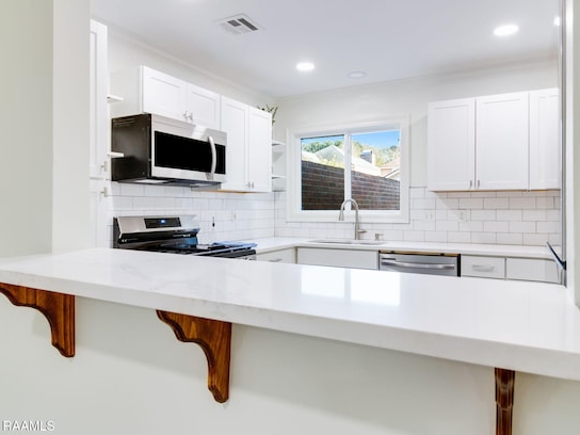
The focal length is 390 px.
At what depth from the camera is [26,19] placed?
1357 mm

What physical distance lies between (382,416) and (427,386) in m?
0.11

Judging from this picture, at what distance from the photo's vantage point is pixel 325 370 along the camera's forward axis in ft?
2.63

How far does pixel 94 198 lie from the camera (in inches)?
92.7

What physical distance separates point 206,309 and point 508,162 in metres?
3.13

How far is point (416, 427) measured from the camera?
2.33ft

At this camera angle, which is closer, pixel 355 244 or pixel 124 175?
pixel 124 175

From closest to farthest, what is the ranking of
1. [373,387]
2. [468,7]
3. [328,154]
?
1. [373,387]
2. [468,7]
3. [328,154]

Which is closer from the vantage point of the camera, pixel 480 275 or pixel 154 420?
pixel 154 420

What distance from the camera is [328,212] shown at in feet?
14.1

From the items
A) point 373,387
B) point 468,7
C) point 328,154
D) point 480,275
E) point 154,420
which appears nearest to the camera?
point 373,387

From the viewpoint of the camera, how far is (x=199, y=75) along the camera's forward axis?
359 centimetres

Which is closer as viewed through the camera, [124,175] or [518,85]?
[124,175]

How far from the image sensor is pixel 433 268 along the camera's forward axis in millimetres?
3053

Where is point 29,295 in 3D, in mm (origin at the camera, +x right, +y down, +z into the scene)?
(-764, 230, 1153)

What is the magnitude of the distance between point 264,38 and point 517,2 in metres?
1.71

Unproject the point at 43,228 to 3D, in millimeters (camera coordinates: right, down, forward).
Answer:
(-825, 37, 1315)

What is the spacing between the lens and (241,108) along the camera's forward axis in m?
3.58

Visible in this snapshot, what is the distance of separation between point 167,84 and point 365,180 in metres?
2.23

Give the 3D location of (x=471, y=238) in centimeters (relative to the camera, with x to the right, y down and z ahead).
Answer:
(168, 19, 351)

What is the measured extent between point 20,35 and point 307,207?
10.9 feet

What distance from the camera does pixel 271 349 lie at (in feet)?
2.87

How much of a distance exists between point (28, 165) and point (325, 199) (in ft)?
10.8
